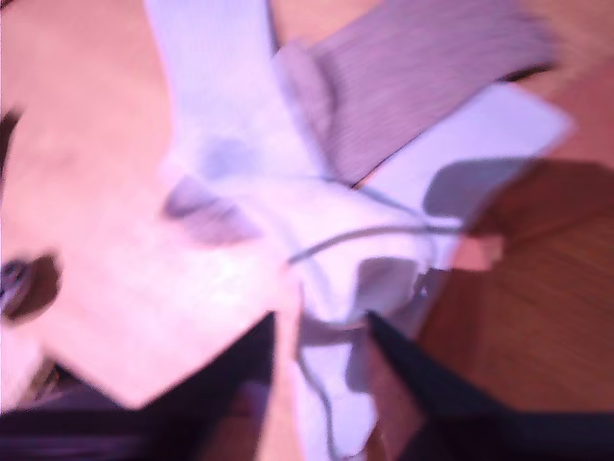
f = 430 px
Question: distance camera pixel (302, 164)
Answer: 23.5 cm.

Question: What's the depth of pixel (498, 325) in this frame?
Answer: 24.5 cm.

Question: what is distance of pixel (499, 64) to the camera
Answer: 23.9 cm.

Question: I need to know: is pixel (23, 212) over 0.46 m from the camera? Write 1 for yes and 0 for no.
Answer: 0

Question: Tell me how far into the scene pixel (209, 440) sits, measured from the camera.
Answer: 7.4 cm.

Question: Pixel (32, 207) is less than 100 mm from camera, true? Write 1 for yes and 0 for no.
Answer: 0

